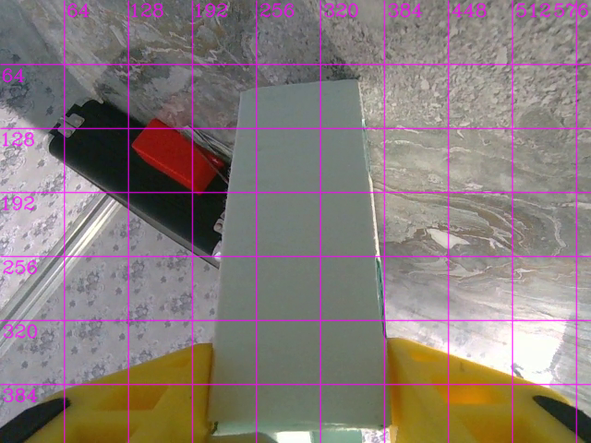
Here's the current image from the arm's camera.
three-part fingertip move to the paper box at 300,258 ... 0.0 cm left, then 2.5 cm up, then 0.9 cm forward
